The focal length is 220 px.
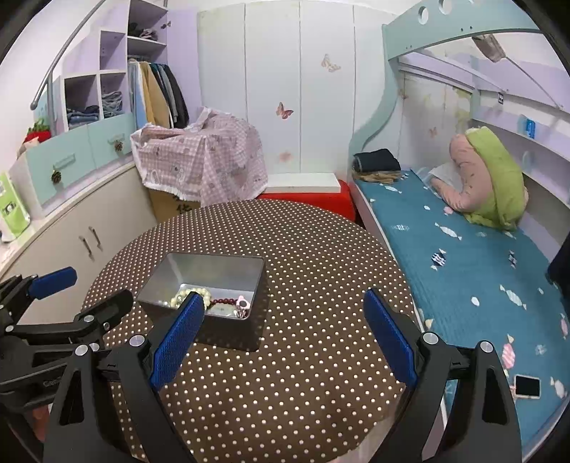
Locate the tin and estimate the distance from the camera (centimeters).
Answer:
[235,330], 20.5 centimeters

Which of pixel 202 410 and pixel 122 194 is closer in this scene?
pixel 202 410

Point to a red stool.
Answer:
[310,199]

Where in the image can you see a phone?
(527, 386)

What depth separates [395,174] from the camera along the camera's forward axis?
142.0 centimetres

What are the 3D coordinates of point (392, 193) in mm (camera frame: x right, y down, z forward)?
(680, -241, 1278)

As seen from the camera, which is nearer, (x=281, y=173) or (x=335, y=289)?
(x=335, y=289)

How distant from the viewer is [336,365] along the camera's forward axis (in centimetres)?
21.1

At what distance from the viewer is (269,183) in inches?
62.25

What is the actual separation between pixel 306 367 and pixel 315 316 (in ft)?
0.242

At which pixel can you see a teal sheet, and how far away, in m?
[465, 267], 0.697 m

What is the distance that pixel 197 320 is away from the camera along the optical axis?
0.099 m

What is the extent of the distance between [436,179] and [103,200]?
199.0 cm

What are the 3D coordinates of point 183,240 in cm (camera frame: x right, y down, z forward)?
(-21.2, 1.9, 43.1)

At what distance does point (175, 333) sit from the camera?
7.4 centimetres

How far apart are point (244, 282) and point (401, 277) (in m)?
0.244

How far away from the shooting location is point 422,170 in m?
1.514

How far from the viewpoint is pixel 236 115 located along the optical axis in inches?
59.31

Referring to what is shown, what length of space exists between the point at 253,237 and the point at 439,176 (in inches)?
57.48

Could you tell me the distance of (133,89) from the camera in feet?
2.909

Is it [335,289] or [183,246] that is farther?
[183,246]

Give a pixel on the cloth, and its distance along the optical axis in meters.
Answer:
(303, 374), 0.204 meters
